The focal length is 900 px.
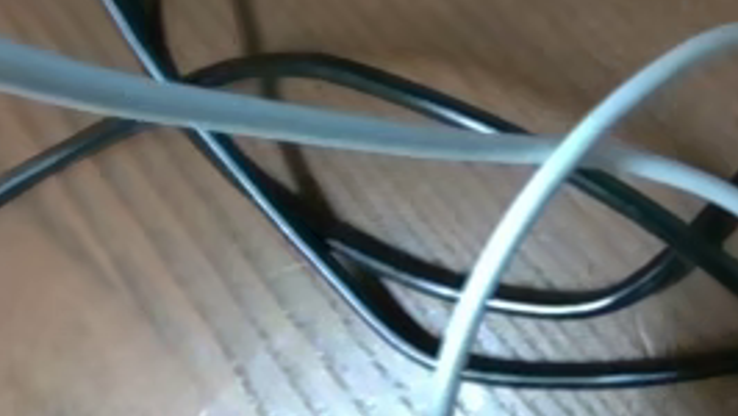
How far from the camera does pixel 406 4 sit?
0.587ft

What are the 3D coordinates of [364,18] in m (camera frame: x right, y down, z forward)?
(0.000, -0.037, 0.183)

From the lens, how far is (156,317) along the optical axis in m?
0.199

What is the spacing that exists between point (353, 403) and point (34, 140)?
99mm

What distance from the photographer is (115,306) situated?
8.06 inches

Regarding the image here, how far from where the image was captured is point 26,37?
8.71 inches

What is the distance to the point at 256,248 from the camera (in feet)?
0.623

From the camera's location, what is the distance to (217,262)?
19.4cm

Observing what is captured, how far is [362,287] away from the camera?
178 mm

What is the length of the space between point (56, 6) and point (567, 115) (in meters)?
0.122

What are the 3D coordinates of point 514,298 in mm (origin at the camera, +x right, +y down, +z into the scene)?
(27, 17, 164)

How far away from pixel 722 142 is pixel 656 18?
0.084ft

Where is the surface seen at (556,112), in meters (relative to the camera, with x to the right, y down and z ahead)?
(0.035, -0.017, 0.164)

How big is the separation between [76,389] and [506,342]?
0.332ft

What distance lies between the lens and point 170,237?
0.199 metres

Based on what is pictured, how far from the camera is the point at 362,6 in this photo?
18.3cm

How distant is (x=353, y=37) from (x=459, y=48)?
0.023 m
